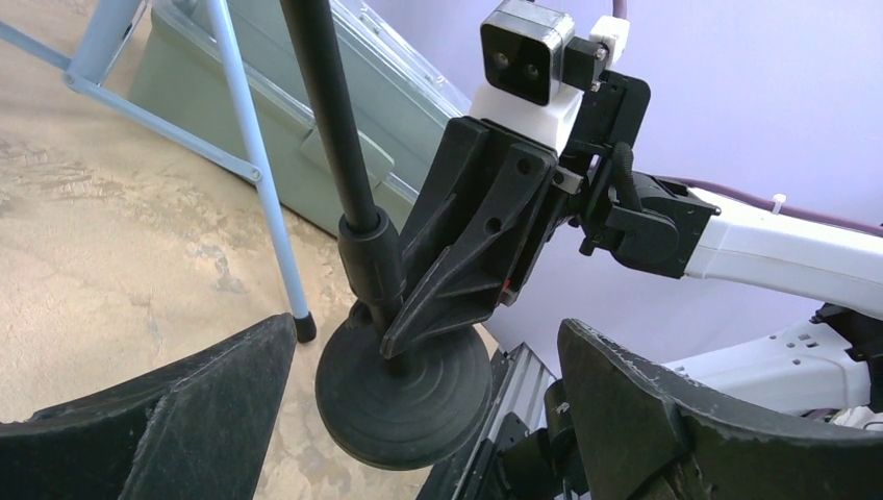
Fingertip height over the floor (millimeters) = 217
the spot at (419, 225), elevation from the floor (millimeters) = 205
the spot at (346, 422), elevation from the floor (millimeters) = 102
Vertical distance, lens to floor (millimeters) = 291
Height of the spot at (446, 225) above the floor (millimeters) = 212
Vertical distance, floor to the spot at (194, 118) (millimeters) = 38
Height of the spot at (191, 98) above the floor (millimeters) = 56
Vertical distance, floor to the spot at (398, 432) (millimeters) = 120
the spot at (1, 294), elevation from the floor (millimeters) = 0
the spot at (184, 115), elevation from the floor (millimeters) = 35
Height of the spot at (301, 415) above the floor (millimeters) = 0
